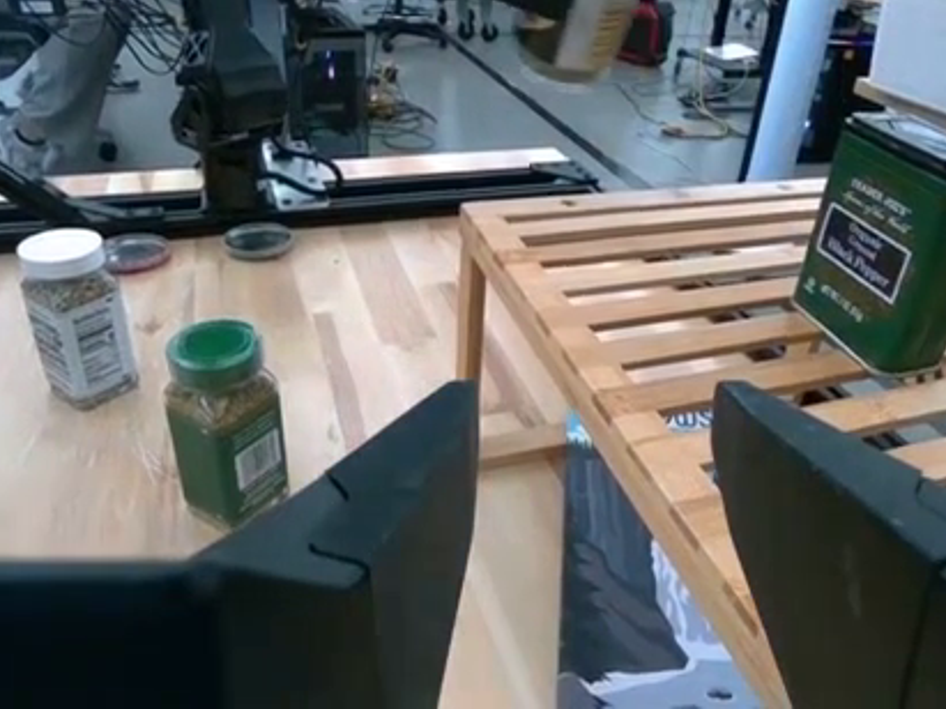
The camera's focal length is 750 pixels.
- distance from camera to the dark green tin @ (921, 187): 0.248m.
- tip-to-green-lidded jar @ (224, 417) offset: 0.157m left, 0.130m down and 0.222m forward.
- gripper lateral delta to the dark green tin @ (921, 187): 0.121m right.
- L/R of the white cap w.r.t. gripper: Left.
- fingertip plane to the white cap: 0.321m.
